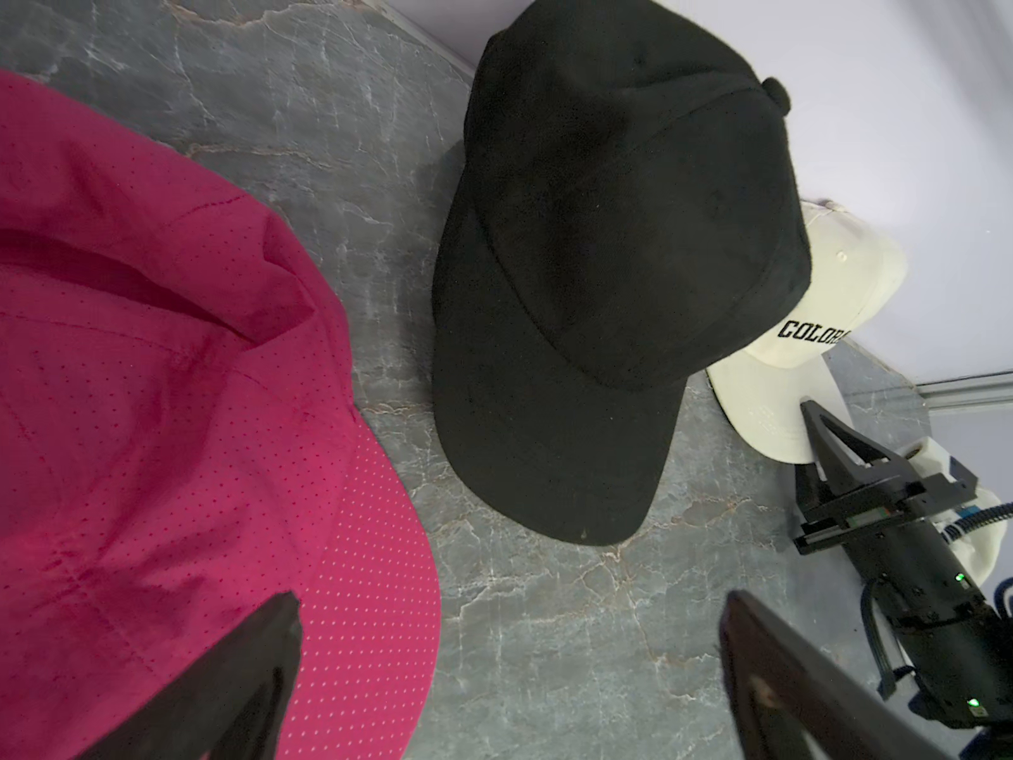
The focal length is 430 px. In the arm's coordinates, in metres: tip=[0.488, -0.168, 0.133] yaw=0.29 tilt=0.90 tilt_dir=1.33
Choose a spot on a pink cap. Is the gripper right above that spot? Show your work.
Pink cap: at (138, 465)
Going straight down, the gripper lands at: (371, 563)
Gap right in the picture: about -0.081 m
Gap up in the picture: about 0.034 m
Picture right, in the arm's axes = (cos(yaw), sin(yaw)) = (cos(0.29), sin(0.29)) = (0.958, 0.286)
Picture up, in the arm's axes = (-sin(yaw), cos(yaw)) = (-0.286, 0.958)
Move = gap right * picture right + gap up * picture up = -0.081 * (0.958, 0.286) + 0.034 * (-0.286, 0.958) = (-0.087, 0.009) m
New position = tip + move = (0.488, -0.168) + (-0.087, 0.009) = (0.401, -0.159) m
Distance to move = sqrt((-0.087)^2 + 0.009^2) = 0.087 m
Lined up (within 0.02 m)? 0.087 >= 0.02, so no
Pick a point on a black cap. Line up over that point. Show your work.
Black cap: at (623, 259)
Going straight down, the gripper lands at: (371, 563)
Gap right in the picture: about 0.073 m
Gap up in the picture: about 0.113 m
Picture right, in the arm's axes = (cos(yaw), sin(yaw)) = (cos(0.29), sin(0.29)) = (0.958, 0.286)
Picture up, in the arm's axes = (-sin(yaw), cos(yaw)) = (-0.286, 0.958)
Move = gap right * picture right + gap up * picture up = 0.073 * (0.958, 0.286) + 0.113 * (-0.286, 0.958) = (0.038, 0.129) m
New position = tip + move = (0.488, -0.168) + (0.038, 0.129) = (0.526, -0.039) m
Distance to move = sqrt(0.038^2 + 0.129^2) = 0.134 m
Lined up already (within 0.02 m)? 0.134 >= 0.02, so no
